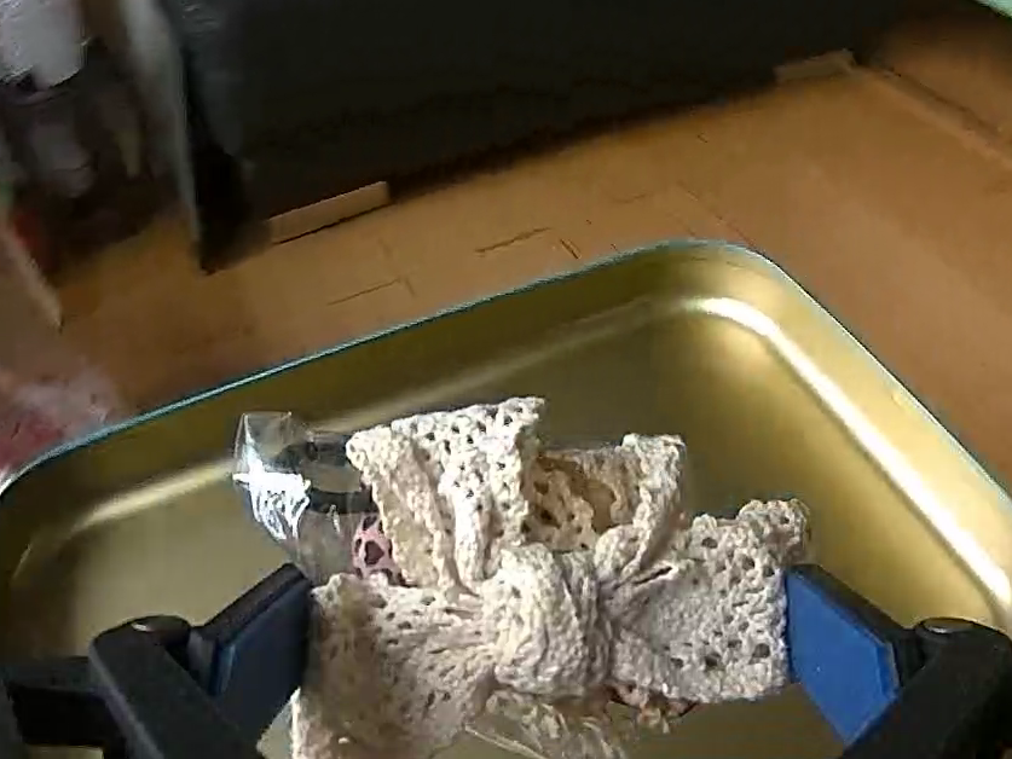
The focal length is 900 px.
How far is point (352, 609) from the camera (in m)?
0.118
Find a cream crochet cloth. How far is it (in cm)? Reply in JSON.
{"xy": [564, 579], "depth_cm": 11.9}
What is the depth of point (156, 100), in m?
1.062
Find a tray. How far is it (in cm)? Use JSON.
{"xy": [704, 345], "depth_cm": 32.0}
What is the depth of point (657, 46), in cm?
109.5
